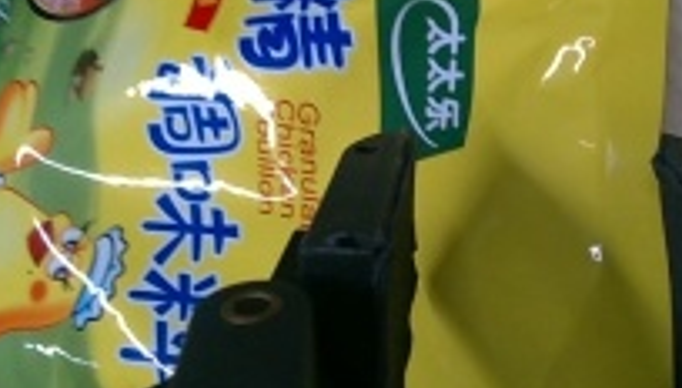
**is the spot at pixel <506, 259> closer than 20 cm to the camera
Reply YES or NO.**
YES

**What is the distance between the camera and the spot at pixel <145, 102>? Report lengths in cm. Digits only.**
15.0

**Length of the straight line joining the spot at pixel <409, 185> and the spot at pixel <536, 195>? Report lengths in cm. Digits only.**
1.9

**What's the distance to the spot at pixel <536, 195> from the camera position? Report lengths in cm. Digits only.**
9.8

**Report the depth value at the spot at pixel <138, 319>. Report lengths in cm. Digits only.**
14.4

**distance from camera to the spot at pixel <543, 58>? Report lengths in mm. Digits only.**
119

